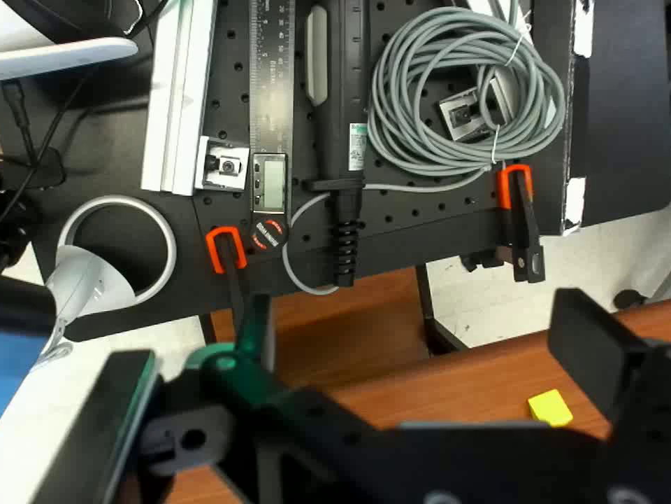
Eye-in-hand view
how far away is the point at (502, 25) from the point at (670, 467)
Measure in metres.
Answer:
0.421
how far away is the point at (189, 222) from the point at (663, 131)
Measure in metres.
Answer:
0.472
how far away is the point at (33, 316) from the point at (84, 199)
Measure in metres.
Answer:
0.284
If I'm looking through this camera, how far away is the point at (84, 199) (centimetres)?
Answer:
43.6
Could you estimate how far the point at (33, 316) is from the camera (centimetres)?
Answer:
18.1
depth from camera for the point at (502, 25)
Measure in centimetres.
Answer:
42.6
